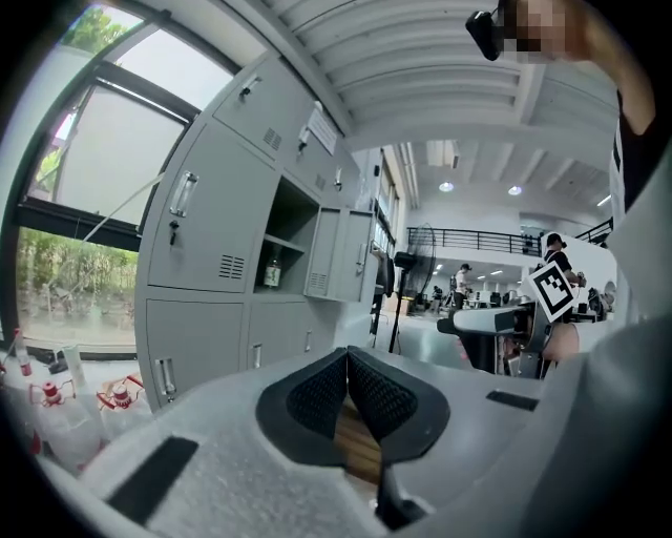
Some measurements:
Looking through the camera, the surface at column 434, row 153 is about 378 centimeters away.
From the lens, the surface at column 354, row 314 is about 102 centimeters away.
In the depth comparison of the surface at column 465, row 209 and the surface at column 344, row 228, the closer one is the surface at column 344, row 228.
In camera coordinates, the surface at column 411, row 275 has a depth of 147 centimeters.
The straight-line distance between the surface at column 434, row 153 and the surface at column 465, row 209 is 268 centimeters.
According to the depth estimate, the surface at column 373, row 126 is 141 centimeters from the camera.
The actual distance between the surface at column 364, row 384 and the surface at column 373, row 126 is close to 218 centimeters.
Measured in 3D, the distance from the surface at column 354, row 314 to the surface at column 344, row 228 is 59 centimeters.
